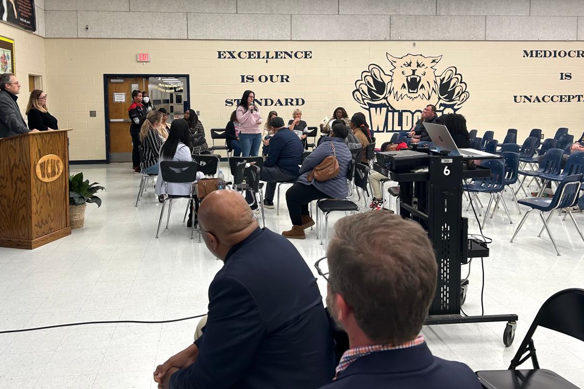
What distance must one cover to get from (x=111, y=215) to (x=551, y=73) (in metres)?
10.6

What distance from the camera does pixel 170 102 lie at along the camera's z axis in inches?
481

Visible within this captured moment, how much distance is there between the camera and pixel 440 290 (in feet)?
10.6

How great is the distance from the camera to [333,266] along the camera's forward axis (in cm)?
112

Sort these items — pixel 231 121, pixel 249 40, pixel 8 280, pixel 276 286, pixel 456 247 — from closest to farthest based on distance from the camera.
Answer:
pixel 276 286 < pixel 456 247 < pixel 8 280 < pixel 231 121 < pixel 249 40

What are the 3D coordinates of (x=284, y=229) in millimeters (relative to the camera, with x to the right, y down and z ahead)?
(-80, 377, 6137)

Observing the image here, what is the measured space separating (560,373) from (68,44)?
11.3 m

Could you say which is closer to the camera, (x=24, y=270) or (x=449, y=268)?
(x=449, y=268)

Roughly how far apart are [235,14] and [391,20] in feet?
11.0

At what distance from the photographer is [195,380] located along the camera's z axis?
5.63ft

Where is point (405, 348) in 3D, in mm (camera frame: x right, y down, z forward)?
(210, 286, 1068)

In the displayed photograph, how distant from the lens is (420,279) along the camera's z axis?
3.48 feet

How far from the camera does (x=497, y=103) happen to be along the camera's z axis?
511 inches

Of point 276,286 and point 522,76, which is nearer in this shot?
point 276,286

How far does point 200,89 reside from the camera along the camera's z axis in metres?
12.1

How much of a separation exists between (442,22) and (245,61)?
437 centimetres

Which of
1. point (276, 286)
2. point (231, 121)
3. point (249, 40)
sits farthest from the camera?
point (249, 40)

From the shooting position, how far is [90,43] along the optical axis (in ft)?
38.5

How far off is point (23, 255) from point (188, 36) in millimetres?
7872

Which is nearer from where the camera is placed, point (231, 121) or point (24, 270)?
point (24, 270)

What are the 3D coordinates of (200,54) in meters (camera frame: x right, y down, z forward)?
(-1.89, -2.91, 11.99)

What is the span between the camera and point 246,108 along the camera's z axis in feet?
33.2

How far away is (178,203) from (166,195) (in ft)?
5.53
